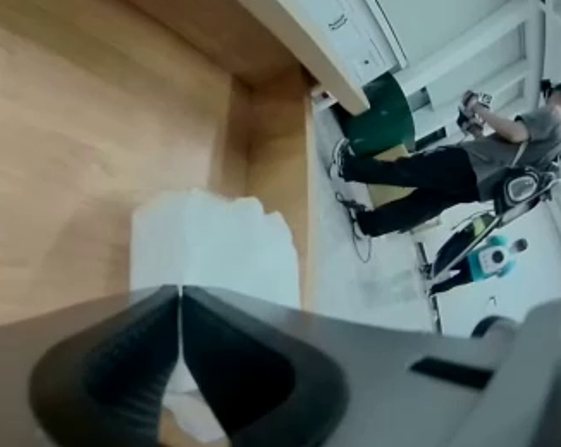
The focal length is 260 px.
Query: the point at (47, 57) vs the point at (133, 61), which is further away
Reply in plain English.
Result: That would be the point at (133, 61).
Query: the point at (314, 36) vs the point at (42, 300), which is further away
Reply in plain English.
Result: That would be the point at (314, 36).
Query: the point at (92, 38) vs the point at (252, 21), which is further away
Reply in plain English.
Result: That would be the point at (252, 21).
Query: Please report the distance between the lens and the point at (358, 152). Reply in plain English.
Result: I'd estimate 258.7 cm.
